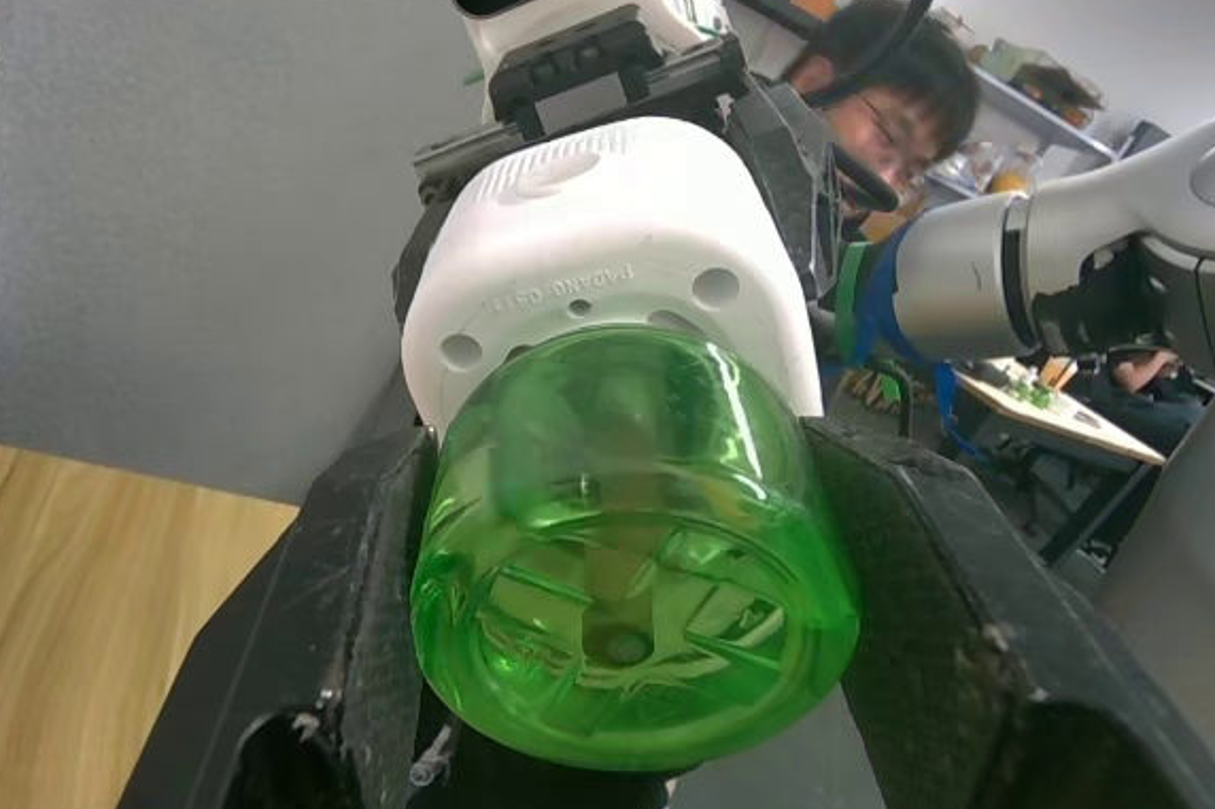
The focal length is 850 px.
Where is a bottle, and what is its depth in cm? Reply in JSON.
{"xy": [623, 551], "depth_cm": 7.8}
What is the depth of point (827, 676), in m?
0.081
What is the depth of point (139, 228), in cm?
62.7
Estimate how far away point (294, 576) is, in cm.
6.9
